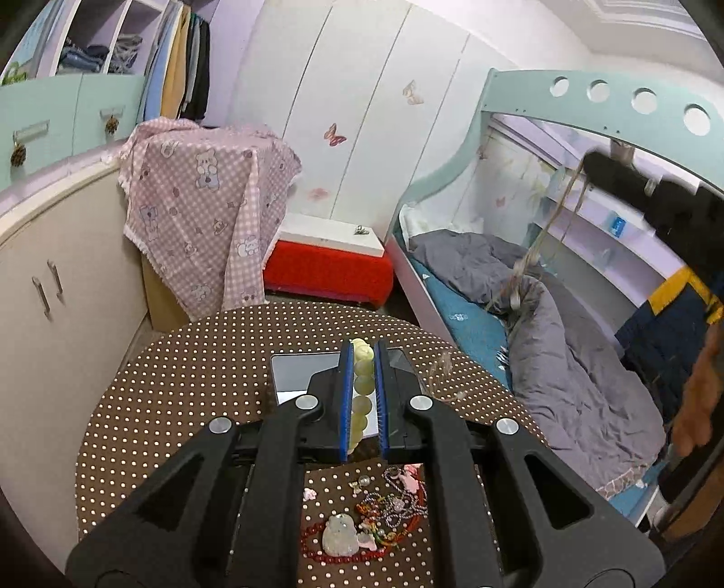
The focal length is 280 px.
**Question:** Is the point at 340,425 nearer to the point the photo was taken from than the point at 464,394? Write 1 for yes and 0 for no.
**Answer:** 1

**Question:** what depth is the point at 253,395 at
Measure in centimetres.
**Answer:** 25.4 cm

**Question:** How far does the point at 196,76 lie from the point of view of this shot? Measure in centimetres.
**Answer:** 81.1 cm

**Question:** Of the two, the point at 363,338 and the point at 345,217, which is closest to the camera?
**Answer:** the point at 363,338

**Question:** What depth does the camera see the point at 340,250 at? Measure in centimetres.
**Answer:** 138.1 cm

